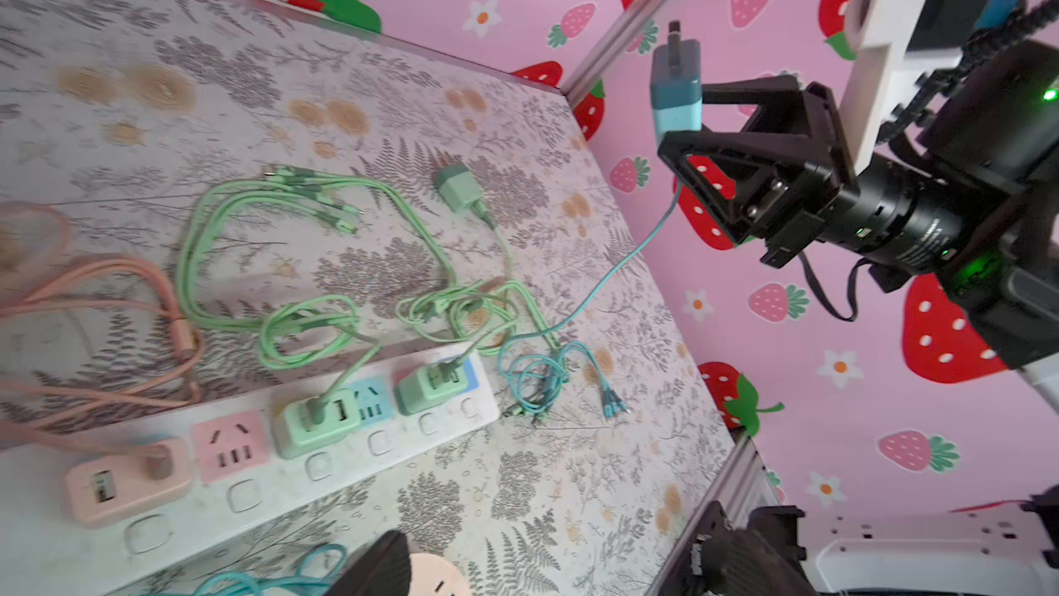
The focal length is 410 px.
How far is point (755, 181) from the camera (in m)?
0.242
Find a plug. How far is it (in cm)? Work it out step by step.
Pixel: (116, 485)
Opposite edges: (122, 455), (138, 513)
Span in pixels = √((138 − 122)² + (513 − 455)²) = 60 px
Real span ≈ 2.7 cm
Distance from the camera = focal length × real span / span in pixels = 410 × 2.7 / 60 = 18.4 cm
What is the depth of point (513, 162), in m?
0.616
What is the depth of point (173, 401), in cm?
24.8
